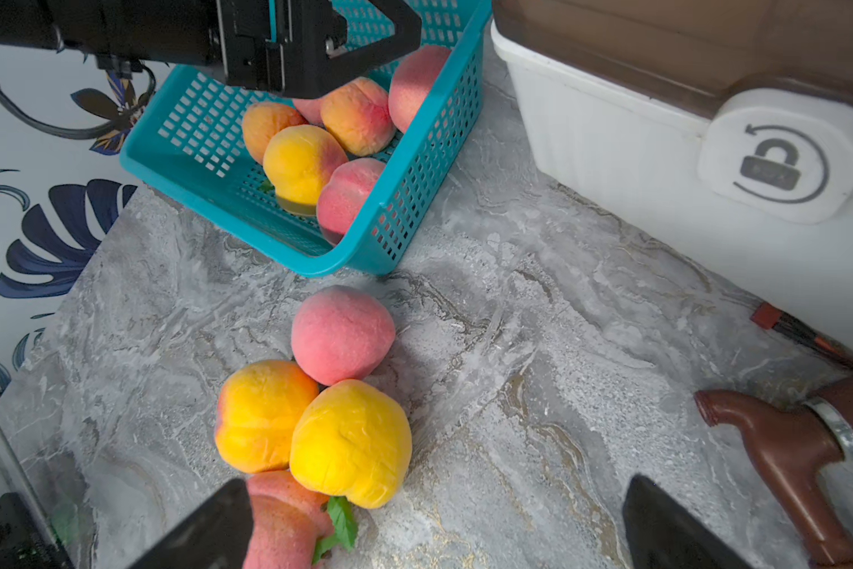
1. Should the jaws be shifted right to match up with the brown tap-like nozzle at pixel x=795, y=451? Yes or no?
Yes
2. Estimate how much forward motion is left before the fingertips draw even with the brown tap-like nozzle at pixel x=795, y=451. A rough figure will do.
8 centimeters more.
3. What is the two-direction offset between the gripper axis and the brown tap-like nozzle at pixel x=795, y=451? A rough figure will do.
It's 18 centimeters right and 7 centimeters down in the gripper's frame.
